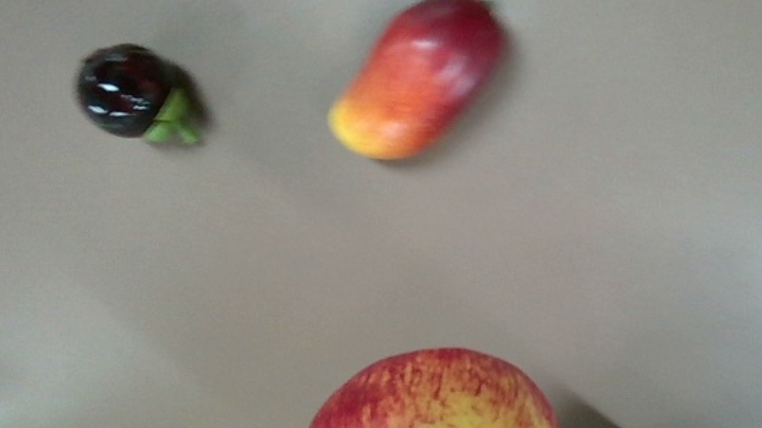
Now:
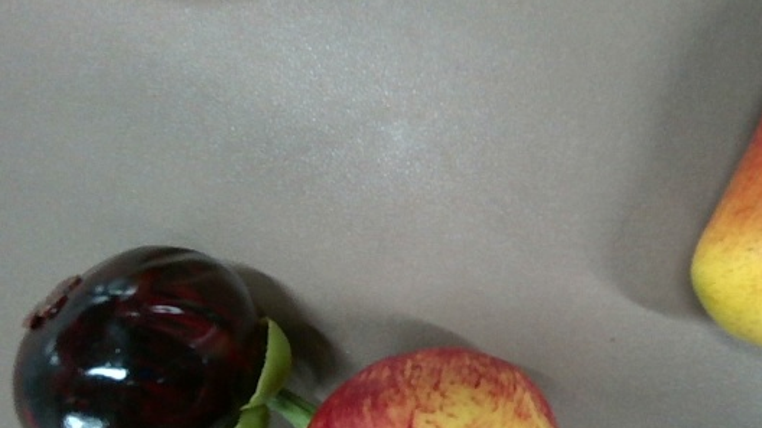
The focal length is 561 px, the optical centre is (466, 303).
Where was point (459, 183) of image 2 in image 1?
[271, 52]
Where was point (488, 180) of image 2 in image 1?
[283, 54]
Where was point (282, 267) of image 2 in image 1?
[192, 69]
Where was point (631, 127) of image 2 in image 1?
[345, 47]
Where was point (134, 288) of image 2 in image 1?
[121, 59]
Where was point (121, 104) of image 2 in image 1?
out of view
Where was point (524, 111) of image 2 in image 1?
[302, 27]
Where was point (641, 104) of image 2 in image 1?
[351, 37]
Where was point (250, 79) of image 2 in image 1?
out of view
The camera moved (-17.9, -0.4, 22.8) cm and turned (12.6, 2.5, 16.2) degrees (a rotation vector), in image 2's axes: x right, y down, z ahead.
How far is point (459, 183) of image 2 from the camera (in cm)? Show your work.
In image 1: (271, 52)
Lens distortion: small
Corrected for the turn = (271, 52) rotated by (-12.6, -2.5, -16.2) degrees = (213, 247)
Parallax in x = 213 - 459 = -246 px
Pixels from centre = 213 - 466 = -253 px
Depth = (focal length · move right - pixels from centre · move ahead) / parallax = (561 · (-17.9) - (-253) · 22.8) / (-246) = (-10041.9 - (-5768.4)) / (-246) = -4273.5 / (-246) = 17.4 cm
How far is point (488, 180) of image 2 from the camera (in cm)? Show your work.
In image 1: (283, 54)
Lens distortion: small
Corrected for the turn = (283, 54) rotated by (-12.6, -2.5, -16.2) degrees = (224, 246)
Parallax in x = 224 - 488 = -264 px
Pixels from centre = 224 - 466 = -242 px
Depth = (focal length · move right - pixels from centre · move ahead) / parallax = (561 · (-17.9) - (-242) · 22.8) / (-264) = (-10041.9 - (-5517.6)) / (-264) = -4524.3 / (-264) = 17.1 cm
